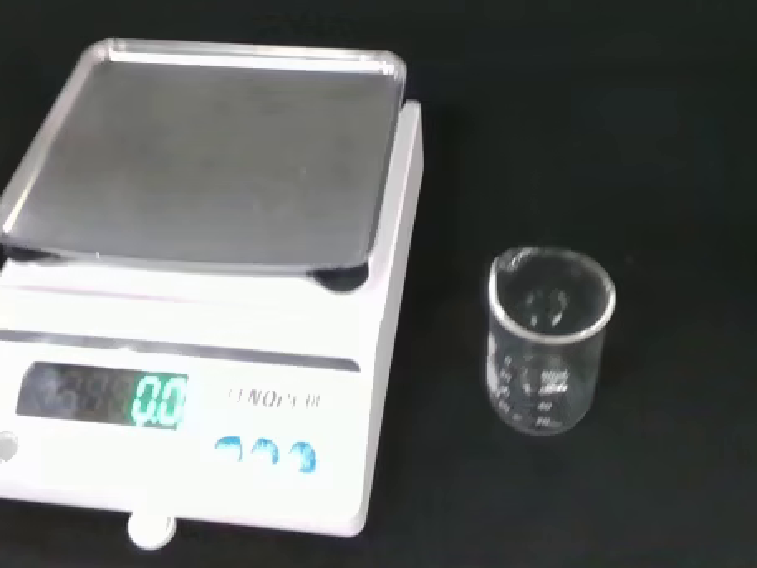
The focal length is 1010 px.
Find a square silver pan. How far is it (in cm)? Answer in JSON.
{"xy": [201, 148], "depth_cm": 51.4}
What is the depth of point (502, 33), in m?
0.687
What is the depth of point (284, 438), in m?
0.432
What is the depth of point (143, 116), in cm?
53.3
